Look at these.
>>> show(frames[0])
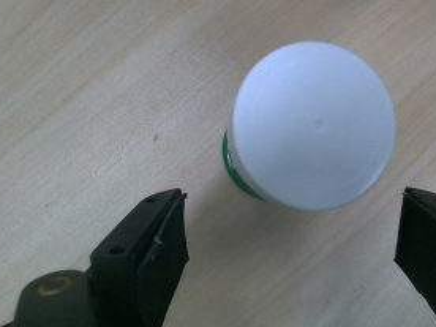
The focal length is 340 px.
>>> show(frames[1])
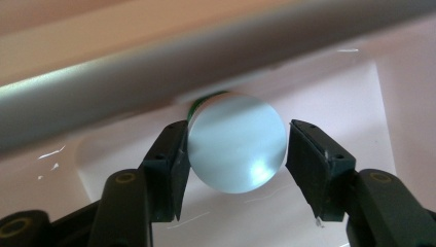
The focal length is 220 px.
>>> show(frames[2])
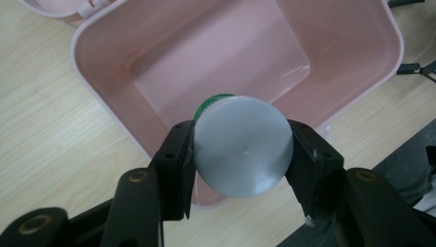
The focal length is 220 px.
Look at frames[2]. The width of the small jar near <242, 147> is 1.5 inches.
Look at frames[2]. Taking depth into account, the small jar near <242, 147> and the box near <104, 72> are 6.1 inches apart.
